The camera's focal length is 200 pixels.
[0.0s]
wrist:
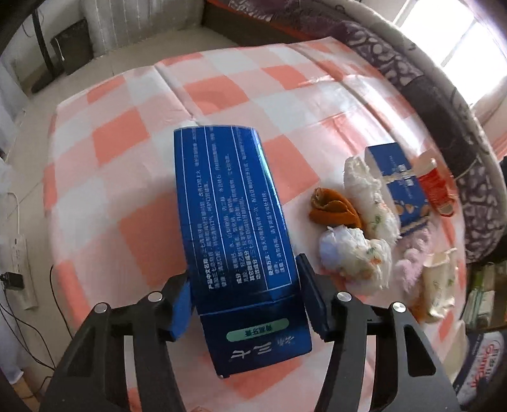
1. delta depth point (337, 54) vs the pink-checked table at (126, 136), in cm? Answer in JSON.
{"result_cm": 17.5}
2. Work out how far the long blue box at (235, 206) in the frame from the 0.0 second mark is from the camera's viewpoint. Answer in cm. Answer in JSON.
{"result_cm": 10.3}
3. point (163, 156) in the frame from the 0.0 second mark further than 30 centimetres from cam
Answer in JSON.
{"result": false}
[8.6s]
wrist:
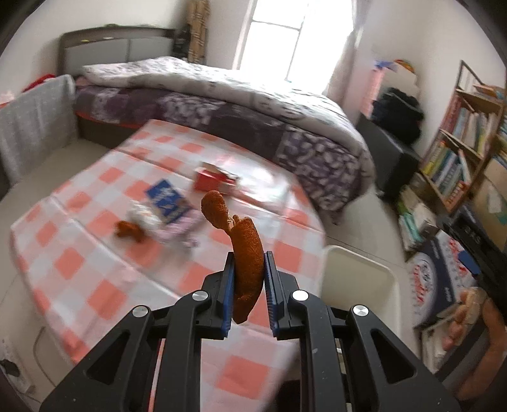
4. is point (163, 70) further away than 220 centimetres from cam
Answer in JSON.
{"result": false}
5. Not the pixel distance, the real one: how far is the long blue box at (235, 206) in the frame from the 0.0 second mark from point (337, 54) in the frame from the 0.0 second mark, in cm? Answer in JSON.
{"result_cm": 45.7}
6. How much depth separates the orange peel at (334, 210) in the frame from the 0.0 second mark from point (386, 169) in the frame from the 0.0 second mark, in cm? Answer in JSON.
{"result_cm": 2.7}
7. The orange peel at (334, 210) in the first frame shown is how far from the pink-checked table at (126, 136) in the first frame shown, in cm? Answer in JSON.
{"result_cm": 19.0}
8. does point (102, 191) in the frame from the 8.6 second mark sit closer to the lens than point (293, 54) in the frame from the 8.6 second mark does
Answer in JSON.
{"result": true}
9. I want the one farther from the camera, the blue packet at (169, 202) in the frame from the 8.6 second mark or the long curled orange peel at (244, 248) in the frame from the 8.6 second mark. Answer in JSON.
{"result": "blue packet"}
